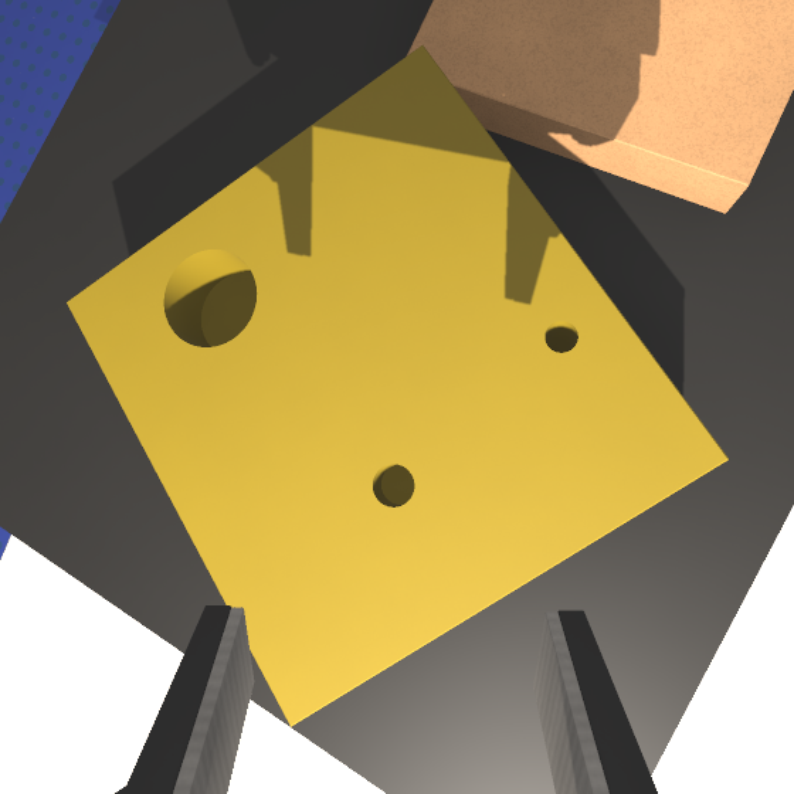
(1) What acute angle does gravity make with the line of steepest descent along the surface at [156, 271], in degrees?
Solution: 90
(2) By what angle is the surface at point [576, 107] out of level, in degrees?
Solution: 0
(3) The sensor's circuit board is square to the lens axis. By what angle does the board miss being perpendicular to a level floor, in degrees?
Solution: 78
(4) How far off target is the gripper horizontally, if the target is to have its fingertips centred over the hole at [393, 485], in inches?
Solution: 1.3
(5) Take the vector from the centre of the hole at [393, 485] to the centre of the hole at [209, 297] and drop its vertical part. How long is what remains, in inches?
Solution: 3.9
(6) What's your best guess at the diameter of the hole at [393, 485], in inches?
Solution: 0.6
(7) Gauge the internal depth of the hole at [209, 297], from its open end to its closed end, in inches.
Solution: 1.1
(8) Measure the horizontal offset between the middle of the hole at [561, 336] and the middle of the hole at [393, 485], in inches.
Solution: 3.0
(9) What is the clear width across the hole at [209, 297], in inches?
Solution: 1.5
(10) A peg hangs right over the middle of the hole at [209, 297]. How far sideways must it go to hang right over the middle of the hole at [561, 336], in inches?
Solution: 5.1
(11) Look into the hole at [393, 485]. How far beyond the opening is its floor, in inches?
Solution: 0.6
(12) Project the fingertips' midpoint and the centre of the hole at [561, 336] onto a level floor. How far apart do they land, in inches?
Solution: 3.5
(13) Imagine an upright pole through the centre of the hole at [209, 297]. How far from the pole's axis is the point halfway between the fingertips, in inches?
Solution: 5.2
